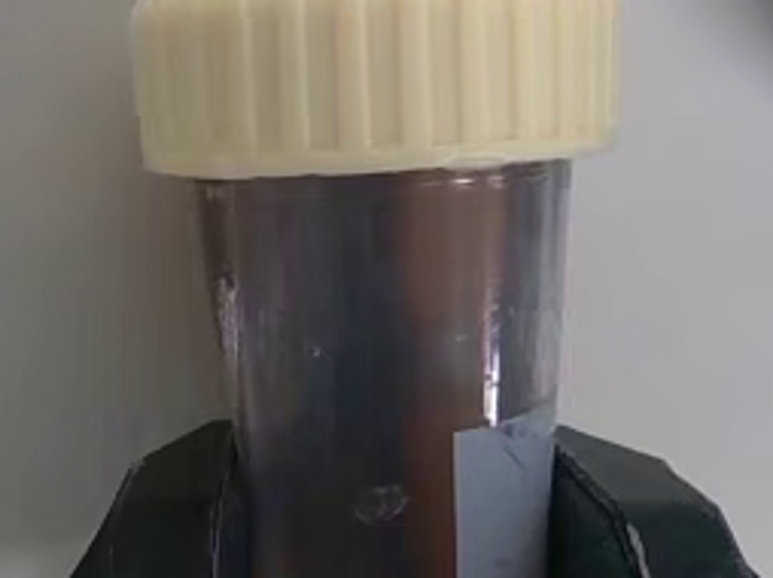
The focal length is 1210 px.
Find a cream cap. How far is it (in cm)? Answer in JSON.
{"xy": [366, 68], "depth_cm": 7.3}
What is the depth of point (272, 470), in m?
0.08
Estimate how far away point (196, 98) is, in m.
0.08
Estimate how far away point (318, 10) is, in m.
0.07
